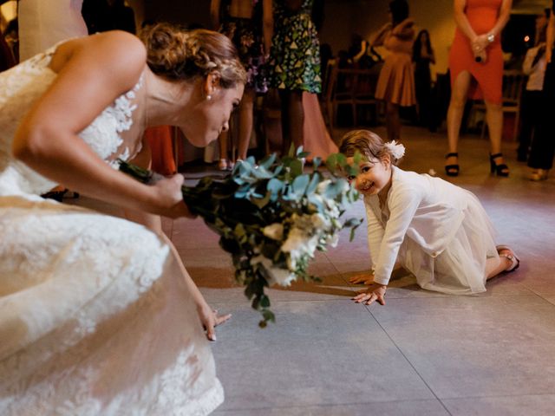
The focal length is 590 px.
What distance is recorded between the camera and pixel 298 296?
8.45ft

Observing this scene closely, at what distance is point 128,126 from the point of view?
1550 millimetres

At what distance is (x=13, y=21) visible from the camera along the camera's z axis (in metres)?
4.96

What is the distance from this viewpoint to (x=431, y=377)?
188 cm

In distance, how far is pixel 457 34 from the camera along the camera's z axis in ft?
16.9

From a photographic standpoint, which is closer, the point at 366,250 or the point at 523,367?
the point at 523,367

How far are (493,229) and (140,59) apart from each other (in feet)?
7.06

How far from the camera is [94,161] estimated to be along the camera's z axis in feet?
4.29

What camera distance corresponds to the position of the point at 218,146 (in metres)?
5.84

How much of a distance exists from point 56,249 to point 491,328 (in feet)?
5.42

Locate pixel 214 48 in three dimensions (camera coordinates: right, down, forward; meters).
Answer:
(-0.17, -0.44, 1.62)

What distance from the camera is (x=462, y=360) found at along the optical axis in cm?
201

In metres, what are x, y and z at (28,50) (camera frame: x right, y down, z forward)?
(-1.31, -0.83, 3.12)

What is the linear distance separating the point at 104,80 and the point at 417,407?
1233 mm

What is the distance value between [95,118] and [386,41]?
6.04 m

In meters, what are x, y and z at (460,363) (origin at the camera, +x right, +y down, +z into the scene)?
(0.61, 0.52, 1.98)

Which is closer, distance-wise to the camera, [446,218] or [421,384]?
[421,384]

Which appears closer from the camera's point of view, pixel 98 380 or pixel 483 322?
pixel 98 380

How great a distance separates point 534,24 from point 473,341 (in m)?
8.84

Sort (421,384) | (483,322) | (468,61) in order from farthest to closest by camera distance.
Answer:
1. (468,61)
2. (483,322)
3. (421,384)

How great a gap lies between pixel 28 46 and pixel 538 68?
531 centimetres

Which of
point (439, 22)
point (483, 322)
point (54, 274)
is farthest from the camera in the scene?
point (439, 22)

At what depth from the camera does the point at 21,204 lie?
1.44m
